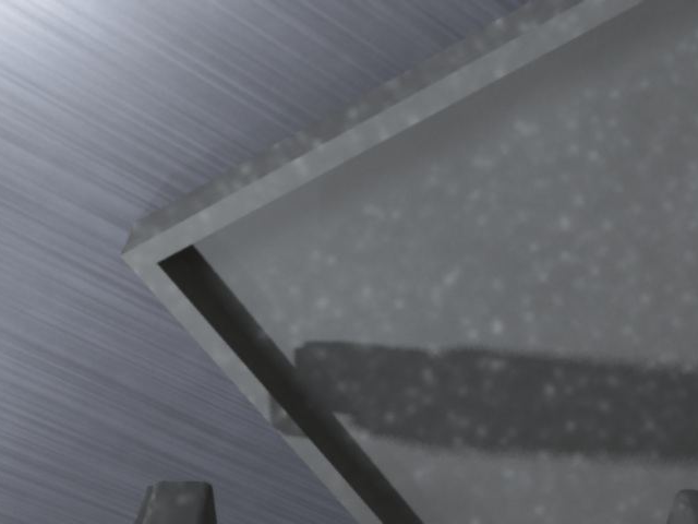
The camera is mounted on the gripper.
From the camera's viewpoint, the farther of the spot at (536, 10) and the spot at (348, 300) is the spot at (348, 300).
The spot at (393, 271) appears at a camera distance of 0.15 metres.
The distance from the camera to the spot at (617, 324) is 0.16 metres.
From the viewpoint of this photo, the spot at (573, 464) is 0.18 metres away.
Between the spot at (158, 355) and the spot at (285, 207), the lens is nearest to the spot at (285, 207).
